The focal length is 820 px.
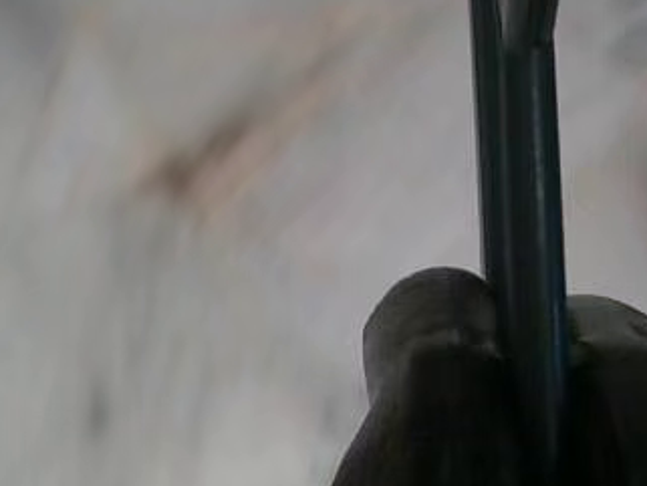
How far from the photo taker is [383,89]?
60.7cm

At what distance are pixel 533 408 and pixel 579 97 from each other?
1.760ft

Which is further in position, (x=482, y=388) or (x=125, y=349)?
(x=125, y=349)

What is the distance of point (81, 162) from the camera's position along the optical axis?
2.269ft

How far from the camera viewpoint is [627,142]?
0.561 metres

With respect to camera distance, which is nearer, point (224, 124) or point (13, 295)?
point (224, 124)

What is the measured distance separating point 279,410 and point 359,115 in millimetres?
243

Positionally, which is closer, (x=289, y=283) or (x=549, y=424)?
(x=549, y=424)

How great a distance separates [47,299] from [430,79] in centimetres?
37.1

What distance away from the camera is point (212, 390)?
26.85 inches

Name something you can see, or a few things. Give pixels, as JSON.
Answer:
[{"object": "thin dark hanger", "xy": [502, 31]}]

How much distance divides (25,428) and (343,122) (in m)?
0.392

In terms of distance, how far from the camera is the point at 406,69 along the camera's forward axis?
60.0cm

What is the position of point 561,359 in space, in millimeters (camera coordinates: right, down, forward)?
(22, 11, 72)

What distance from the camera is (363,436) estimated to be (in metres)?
0.072

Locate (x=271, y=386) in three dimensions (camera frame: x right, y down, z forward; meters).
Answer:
(-0.040, 0.115, 0.666)

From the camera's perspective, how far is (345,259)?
634mm

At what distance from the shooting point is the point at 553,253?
75 millimetres
